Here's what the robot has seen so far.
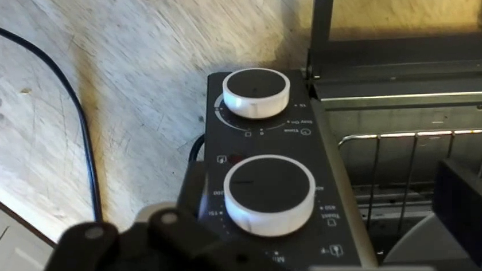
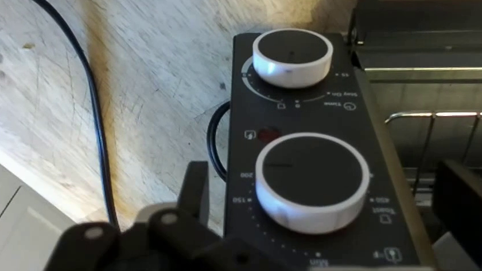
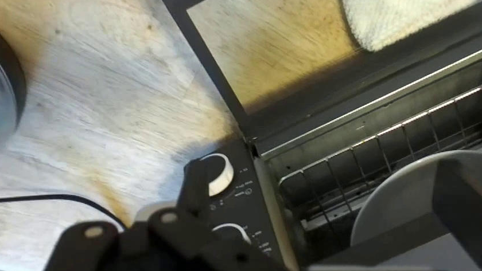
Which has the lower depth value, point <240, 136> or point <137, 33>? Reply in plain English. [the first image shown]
I'd say point <240, 136>.
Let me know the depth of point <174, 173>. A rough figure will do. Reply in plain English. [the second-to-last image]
Its depth is about 0.36 metres.
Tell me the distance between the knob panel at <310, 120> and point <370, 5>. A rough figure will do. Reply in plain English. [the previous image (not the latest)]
I get 0.09 metres.
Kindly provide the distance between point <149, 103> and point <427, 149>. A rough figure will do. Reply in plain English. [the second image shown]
That's roughly 0.20 metres.
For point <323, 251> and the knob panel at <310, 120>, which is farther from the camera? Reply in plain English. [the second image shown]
That would be the knob panel at <310, 120>.
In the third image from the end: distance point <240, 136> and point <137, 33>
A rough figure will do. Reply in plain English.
Somewhere around 0.13 metres.
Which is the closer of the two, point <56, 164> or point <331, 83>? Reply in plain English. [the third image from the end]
Point <331, 83>, it seems.
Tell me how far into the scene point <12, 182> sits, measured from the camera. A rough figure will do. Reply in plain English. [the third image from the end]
About 0.37 metres from the camera.
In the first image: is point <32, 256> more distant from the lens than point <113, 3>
yes
